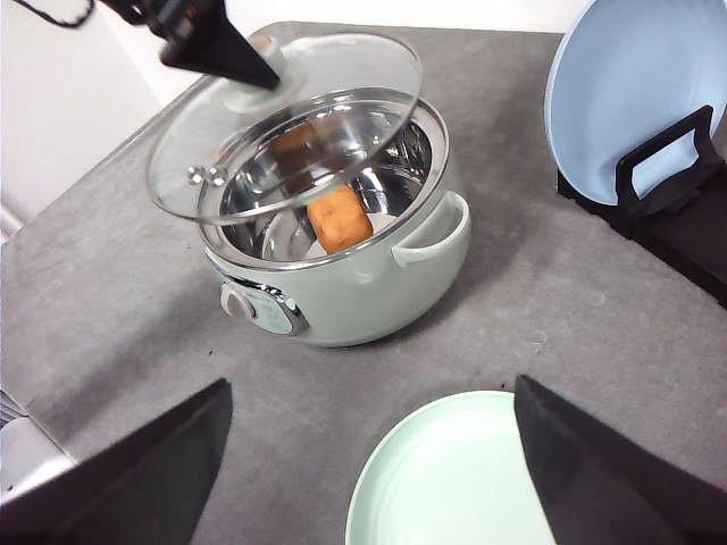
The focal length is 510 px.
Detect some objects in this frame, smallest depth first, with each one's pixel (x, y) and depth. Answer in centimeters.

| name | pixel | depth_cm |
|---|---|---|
| light green plate | [453, 471] | 38.8 |
| light blue plate | [625, 72] | 46.2 |
| black dish rack | [683, 221] | 46.8 |
| orange food block | [339, 219] | 47.2 |

